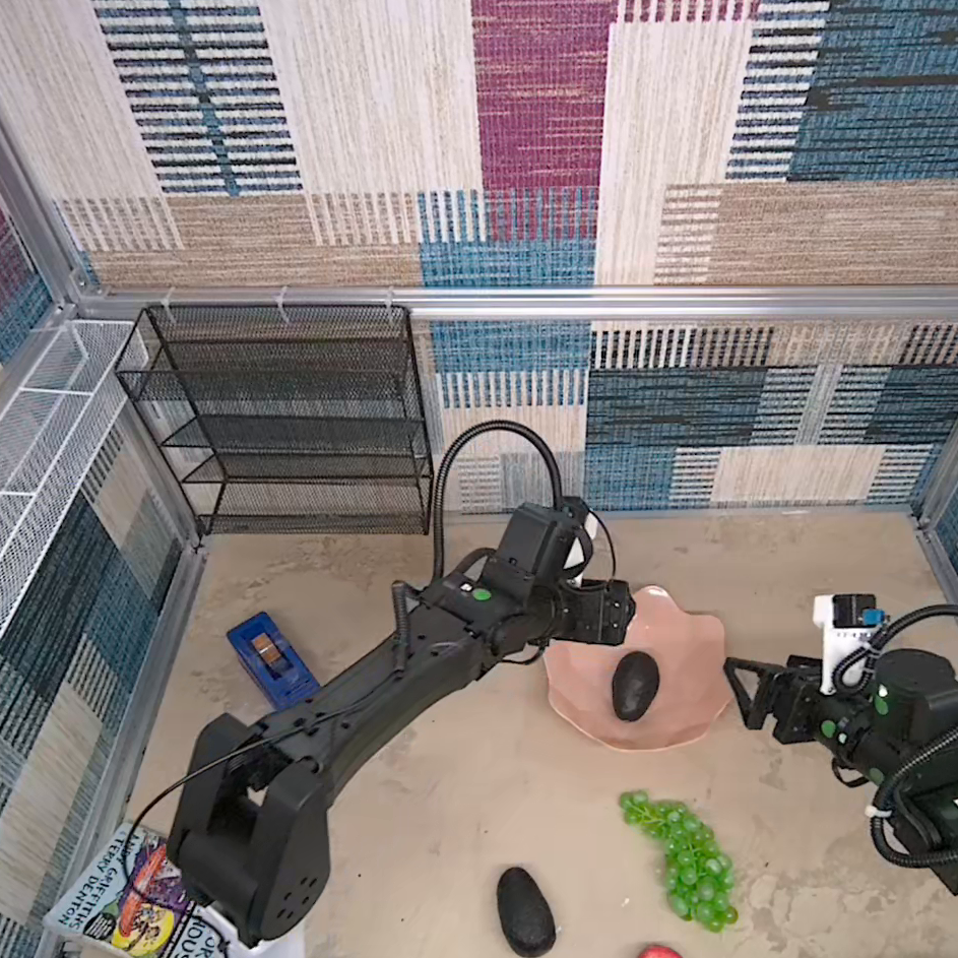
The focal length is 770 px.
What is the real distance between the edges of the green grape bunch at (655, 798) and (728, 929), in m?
0.155
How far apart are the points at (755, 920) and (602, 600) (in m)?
0.400
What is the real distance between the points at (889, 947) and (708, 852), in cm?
21.1
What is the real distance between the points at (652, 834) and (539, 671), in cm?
24.3
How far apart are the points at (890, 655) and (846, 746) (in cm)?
9.5
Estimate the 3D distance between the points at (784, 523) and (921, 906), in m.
0.594
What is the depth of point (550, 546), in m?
0.679
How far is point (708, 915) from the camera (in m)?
0.801
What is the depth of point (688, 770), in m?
0.955
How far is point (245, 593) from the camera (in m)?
1.145
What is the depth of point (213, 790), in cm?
48.7
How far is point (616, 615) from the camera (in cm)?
77.8
